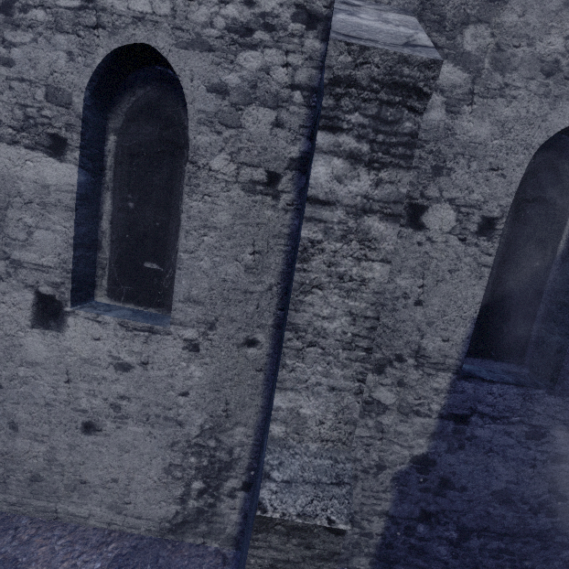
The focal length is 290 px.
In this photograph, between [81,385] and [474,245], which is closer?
[474,245]

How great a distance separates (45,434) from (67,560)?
134 centimetres

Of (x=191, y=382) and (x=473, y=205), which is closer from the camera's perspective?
(x=473, y=205)

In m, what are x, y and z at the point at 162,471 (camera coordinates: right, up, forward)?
(-1.42, -2.18, 3.41)

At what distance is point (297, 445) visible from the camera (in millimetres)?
2070

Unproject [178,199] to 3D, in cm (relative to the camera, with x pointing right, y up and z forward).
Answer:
(-120, 96, 332)

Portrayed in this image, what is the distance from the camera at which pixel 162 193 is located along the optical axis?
331 cm

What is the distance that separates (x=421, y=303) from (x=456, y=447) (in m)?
1.76

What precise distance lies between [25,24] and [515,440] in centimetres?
655

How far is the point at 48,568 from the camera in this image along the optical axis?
3064 mm

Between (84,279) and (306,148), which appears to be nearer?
(306,148)

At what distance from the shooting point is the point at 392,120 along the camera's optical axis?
1.84 metres

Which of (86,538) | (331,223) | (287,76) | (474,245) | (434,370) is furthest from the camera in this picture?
(86,538)

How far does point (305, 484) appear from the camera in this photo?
1907mm

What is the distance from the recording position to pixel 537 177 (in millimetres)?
3197

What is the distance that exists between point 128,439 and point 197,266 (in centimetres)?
217

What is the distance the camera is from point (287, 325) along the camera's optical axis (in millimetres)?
1988

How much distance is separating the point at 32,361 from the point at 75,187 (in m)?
1.97

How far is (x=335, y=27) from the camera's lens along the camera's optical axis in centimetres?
187

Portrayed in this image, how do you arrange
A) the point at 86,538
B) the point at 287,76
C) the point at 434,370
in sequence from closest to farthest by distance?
1. the point at 287,76
2. the point at 434,370
3. the point at 86,538

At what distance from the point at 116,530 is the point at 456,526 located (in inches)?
161

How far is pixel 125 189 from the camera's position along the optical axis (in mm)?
3312

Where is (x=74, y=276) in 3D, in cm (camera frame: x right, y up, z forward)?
(-224, 8, 312)
